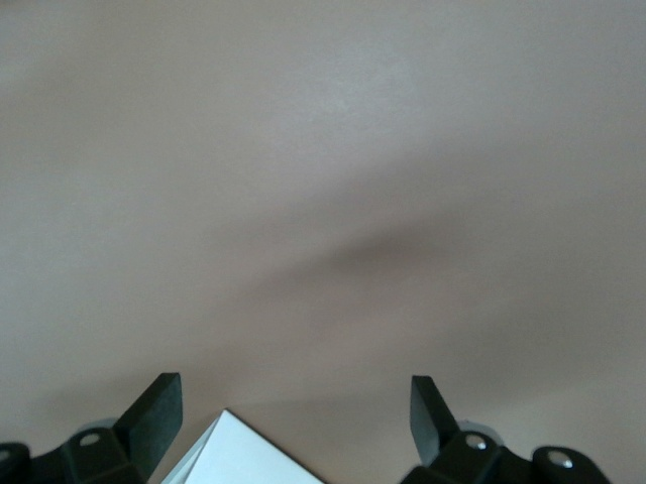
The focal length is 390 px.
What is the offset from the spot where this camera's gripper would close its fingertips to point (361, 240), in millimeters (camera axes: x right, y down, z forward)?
(53, -63, 291)

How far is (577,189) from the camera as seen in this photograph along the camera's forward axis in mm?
415

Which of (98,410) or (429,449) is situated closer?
(429,449)

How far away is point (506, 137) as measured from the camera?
0.409m

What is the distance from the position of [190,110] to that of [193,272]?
19.4cm

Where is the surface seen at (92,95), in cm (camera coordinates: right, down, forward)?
(-26.6, -17.0, 44.2)

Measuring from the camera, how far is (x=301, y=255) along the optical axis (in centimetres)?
46.8

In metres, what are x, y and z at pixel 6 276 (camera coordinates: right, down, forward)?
(-0.428, 0.045, 0.519)

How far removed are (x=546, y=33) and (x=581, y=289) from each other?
0.913 ft

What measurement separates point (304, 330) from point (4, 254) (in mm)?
408

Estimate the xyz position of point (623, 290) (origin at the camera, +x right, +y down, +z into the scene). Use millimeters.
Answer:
(338, 54, 439)

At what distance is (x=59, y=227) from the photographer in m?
0.492

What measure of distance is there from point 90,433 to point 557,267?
18.38 inches

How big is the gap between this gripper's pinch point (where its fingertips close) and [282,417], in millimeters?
416

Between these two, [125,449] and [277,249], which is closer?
[125,449]

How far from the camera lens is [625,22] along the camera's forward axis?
0.371 m

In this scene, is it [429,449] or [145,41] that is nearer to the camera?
[429,449]

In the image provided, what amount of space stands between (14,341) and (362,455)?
51.5 centimetres

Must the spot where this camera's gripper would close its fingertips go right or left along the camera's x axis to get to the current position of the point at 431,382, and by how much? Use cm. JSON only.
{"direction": "right", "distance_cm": 4.8}

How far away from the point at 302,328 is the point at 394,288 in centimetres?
12.6

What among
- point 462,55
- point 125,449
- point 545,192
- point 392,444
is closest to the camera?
point 125,449

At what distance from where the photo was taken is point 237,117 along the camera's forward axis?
0.432m

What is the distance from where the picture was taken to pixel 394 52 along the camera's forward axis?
0.398 metres

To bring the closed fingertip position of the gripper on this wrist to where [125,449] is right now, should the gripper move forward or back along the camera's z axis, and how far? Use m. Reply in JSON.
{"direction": "back", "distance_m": 0.051}

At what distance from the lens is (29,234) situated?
499 mm

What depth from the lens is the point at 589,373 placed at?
471 millimetres

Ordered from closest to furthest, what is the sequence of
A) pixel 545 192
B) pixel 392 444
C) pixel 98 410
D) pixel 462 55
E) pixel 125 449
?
pixel 125 449, pixel 462 55, pixel 545 192, pixel 392 444, pixel 98 410
